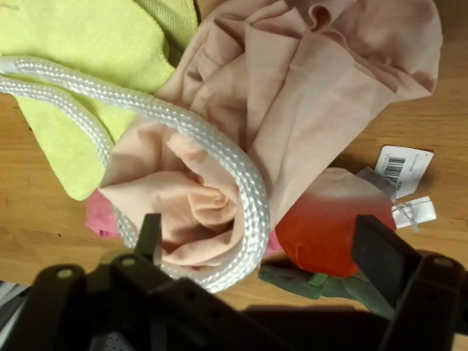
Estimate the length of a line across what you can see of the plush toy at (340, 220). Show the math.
Real size ≈ 7.8 cm
Edges: (299, 267), (372, 185)
Apparent size = √((372 − 299)² + (267 − 185)²) = 110 px
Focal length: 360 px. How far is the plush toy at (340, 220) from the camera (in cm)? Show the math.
Depth = focal length × real size ÷ apparent size = 360 × 7.8 ÷ 110 = 25.5 cm
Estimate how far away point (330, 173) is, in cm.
25.7
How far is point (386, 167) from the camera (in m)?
0.270
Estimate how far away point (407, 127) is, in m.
0.247
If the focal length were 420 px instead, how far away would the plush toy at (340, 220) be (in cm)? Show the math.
Depth = focal length × real size ÷ apparent size = 420 × 7.8 ÷ 110 = 29.8 cm
